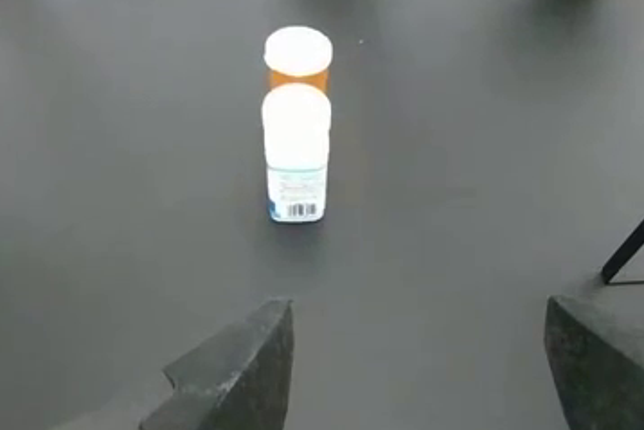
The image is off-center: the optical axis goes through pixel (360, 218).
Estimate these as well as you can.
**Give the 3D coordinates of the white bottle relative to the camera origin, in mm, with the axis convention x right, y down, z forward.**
(-38, -65, 338)

